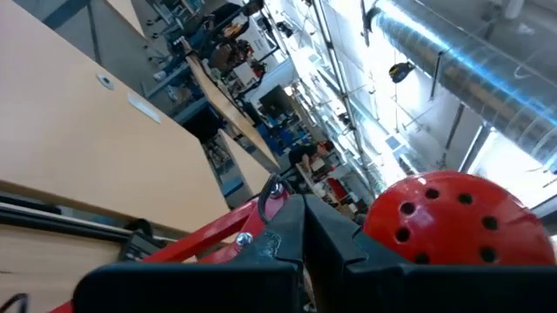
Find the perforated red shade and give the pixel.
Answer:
[448, 218]

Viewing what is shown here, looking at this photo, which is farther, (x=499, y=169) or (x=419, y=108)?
(x=419, y=108)

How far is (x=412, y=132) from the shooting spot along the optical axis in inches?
189.06

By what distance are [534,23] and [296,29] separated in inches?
167.87

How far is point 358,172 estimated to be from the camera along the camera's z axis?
5.606m

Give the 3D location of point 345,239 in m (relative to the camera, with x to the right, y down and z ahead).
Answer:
(0.016, 0.020, 0.068)

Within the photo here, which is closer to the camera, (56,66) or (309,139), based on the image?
(56,66)

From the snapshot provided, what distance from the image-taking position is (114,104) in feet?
3.487

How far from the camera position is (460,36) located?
7.750 ft

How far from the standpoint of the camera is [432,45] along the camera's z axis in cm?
252.3

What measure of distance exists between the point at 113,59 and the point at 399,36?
326.1cm

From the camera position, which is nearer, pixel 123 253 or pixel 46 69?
pixel 123 253

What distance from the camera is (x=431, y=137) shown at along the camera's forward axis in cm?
437.3

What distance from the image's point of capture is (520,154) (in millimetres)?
2705

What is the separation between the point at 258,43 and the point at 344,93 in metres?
1.850

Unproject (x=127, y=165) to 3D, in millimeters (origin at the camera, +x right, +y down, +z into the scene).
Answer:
(-487, 21, 895)

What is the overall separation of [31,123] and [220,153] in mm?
2966

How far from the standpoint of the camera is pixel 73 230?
23.00 inches
